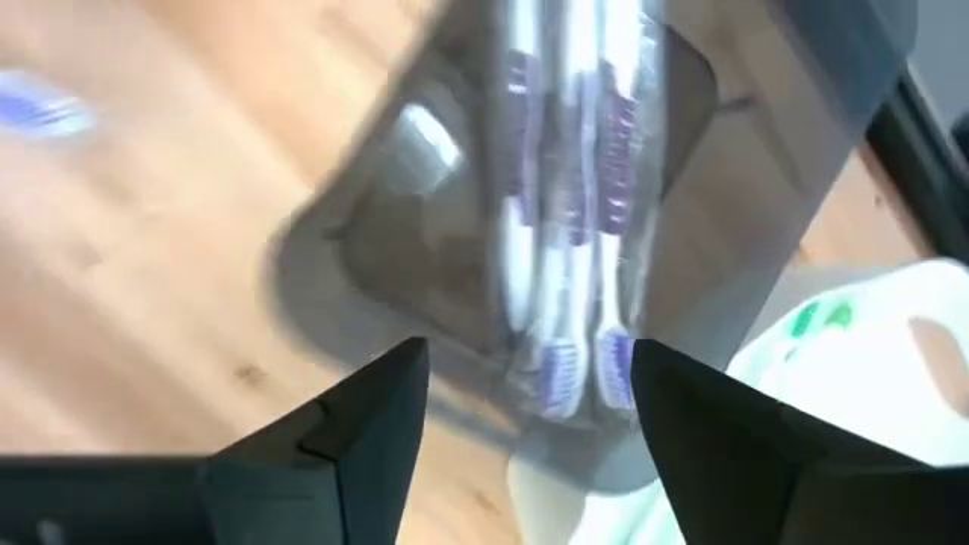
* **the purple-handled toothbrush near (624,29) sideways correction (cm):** right: 3.7
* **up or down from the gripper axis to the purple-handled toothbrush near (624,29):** up
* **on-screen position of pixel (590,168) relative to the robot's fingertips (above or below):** above
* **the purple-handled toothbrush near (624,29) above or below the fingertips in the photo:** above
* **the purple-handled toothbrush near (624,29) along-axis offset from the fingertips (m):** 0.092
